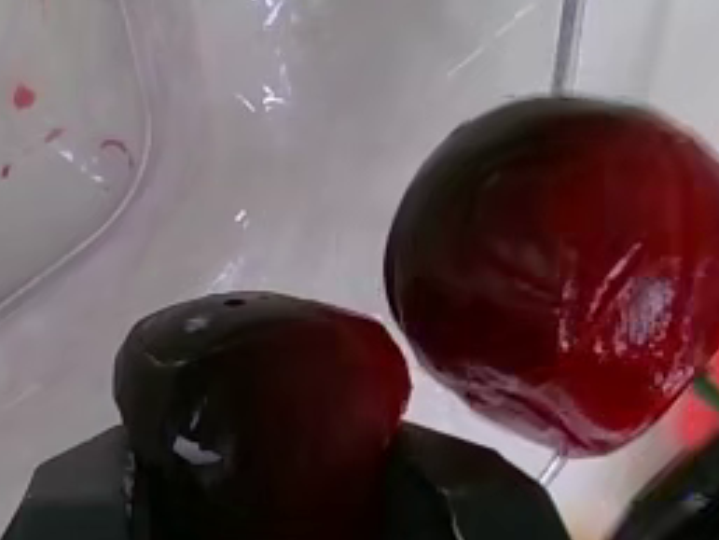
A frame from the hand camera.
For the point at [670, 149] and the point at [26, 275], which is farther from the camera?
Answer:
The point at [26, 275].
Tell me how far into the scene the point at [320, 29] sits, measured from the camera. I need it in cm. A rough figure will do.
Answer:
19 centimetres.
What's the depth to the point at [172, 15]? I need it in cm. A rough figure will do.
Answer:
16 centimetres.
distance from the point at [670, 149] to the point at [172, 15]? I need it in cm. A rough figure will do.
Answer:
9 centimetres.
